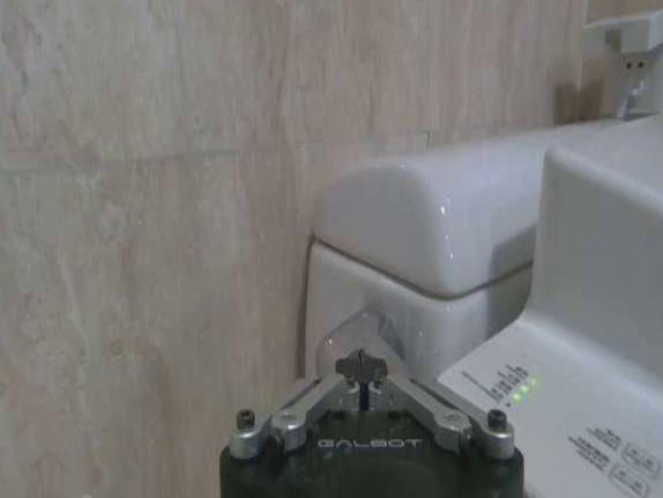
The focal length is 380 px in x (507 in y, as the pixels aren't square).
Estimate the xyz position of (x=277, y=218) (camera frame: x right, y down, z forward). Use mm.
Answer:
(-49, -20, 344)

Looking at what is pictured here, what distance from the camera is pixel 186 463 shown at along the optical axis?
1.014 feet

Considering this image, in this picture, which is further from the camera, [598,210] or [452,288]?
[452,288]

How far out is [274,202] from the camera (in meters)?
0.34

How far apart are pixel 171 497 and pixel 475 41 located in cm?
52.9

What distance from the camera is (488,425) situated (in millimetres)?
119

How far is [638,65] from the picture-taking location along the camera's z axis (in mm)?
609

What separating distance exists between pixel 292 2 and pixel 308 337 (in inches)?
8.95

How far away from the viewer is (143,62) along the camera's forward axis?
270mm

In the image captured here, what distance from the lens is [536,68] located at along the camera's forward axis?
62.1cm

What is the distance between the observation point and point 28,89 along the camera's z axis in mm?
236

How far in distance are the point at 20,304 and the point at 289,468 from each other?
0.23 m

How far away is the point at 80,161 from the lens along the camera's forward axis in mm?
254

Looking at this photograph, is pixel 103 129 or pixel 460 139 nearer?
pixel 103 129

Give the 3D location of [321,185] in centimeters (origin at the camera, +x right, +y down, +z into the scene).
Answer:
(-1.0, -4.7, 37.2)

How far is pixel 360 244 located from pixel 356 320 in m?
0.05

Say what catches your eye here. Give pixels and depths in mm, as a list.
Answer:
- chrome flush button (359, 335): 239 mm
